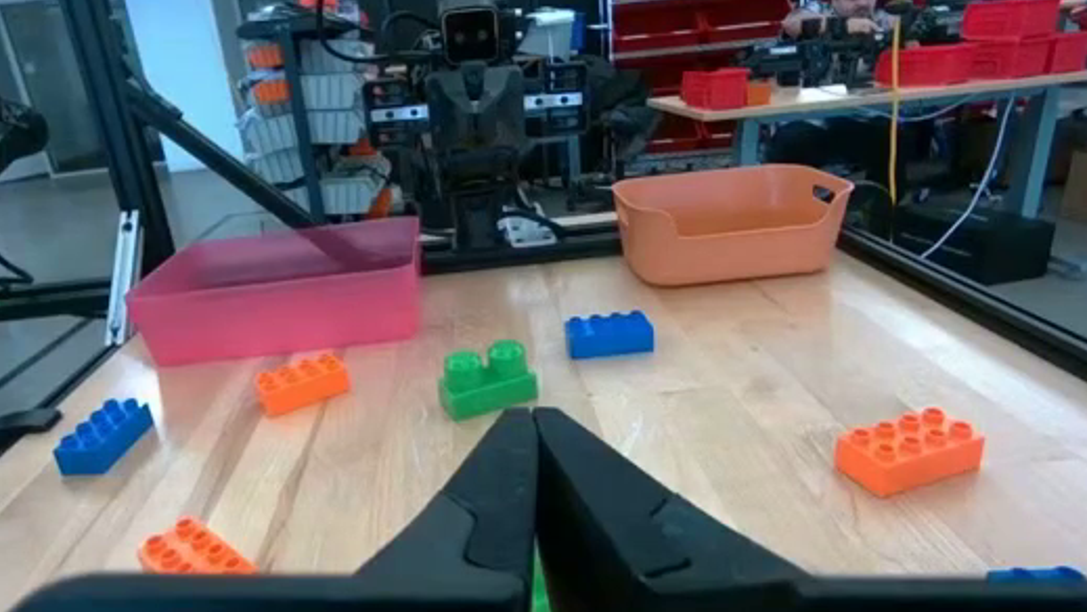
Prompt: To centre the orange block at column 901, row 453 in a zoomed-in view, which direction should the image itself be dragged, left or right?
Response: left

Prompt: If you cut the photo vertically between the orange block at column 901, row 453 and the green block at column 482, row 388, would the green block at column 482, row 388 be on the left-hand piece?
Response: yes

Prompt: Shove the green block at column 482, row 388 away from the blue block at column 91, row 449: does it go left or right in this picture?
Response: right

